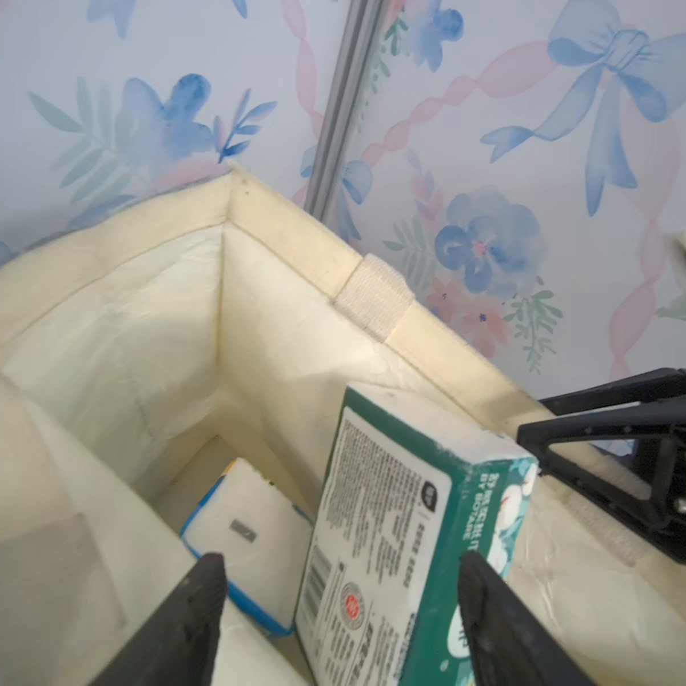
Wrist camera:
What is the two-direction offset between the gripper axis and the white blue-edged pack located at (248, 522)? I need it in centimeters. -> 6.3 centimeters left, 12.1 centimeters down
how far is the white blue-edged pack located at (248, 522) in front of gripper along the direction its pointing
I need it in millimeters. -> Approx. 115 millimeters
